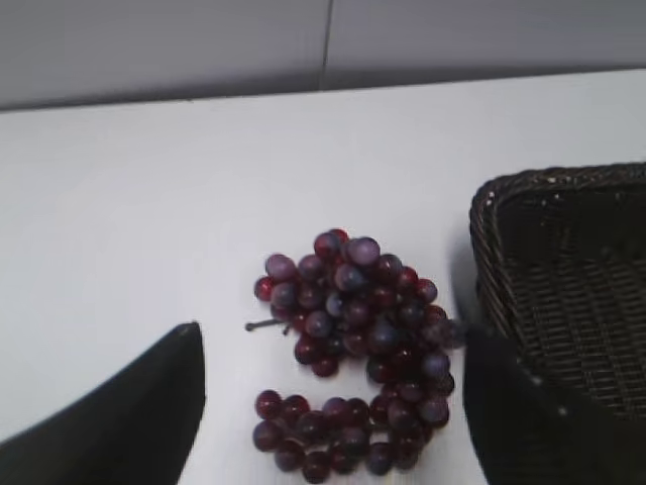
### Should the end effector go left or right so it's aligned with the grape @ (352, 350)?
Right

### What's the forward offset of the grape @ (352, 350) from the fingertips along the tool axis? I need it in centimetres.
18.6 cm

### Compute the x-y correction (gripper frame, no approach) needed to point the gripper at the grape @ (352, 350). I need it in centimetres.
Right: 1.5 cm and down: 12.3 cm

